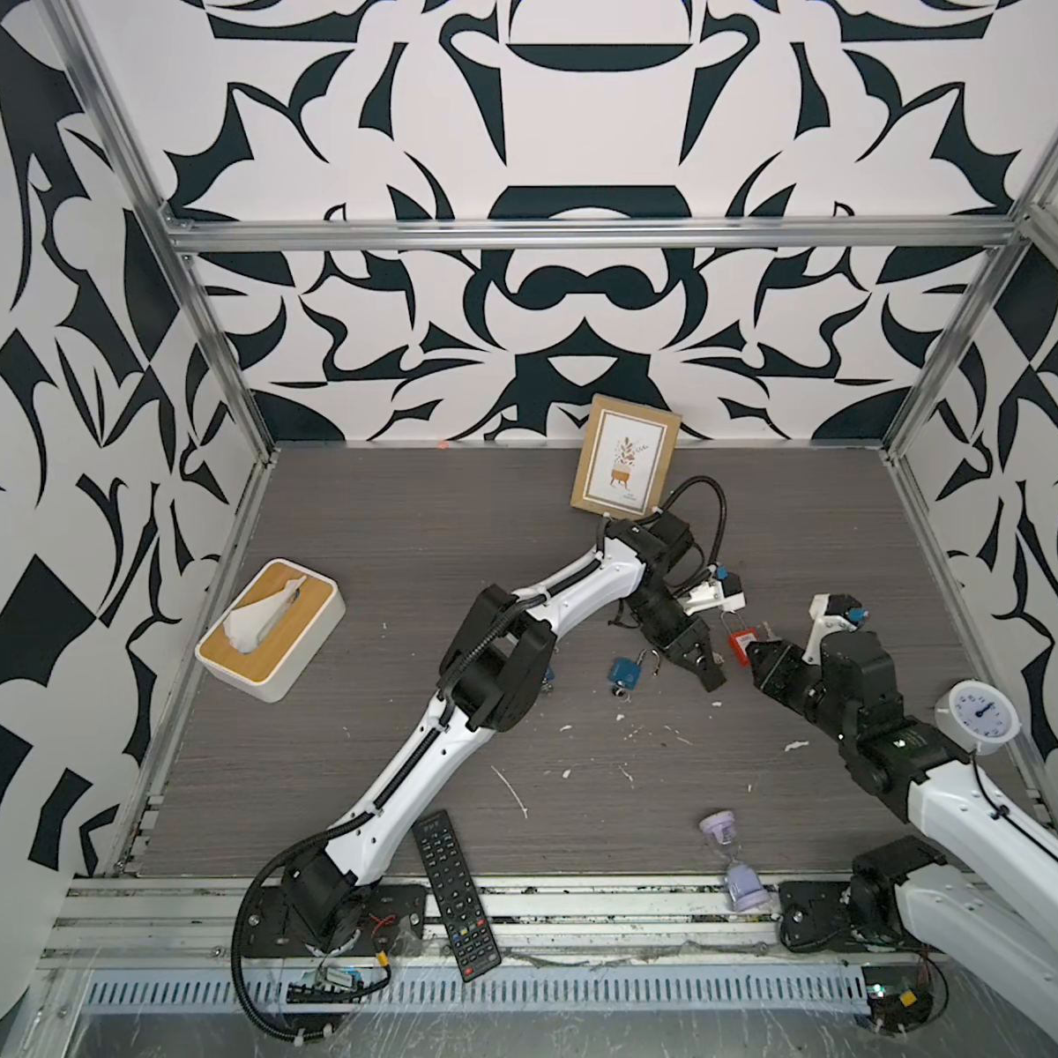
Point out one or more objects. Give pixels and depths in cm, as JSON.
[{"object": "black remote control", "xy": [473, 944], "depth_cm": 73.0}, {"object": "purple hourglass timer", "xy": [747, 896], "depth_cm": 74.7}, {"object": "white cable duct", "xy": [175, 991], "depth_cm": 71.4}]
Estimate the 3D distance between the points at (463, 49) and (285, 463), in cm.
74.6
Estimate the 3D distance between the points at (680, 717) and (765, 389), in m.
0.620
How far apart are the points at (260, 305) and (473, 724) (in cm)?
76.7
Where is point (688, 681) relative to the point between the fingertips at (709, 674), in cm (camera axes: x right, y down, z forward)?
-3.0, 1.0, 0.0
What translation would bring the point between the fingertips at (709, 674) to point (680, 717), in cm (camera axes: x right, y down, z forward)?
-4.5, 5.4, -2.2
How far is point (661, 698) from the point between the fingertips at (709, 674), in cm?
7.5
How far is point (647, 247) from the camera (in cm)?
99.5
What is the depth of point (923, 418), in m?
1.203
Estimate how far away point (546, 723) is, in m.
0.911
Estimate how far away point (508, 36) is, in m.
0.781
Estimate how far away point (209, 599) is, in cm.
109.3
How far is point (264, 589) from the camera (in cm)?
97.3
